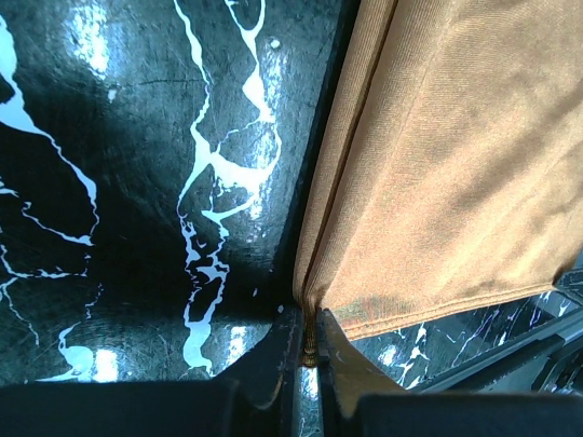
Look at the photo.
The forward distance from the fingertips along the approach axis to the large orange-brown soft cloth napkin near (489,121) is 6.5 cm.
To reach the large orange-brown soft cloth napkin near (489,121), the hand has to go right.
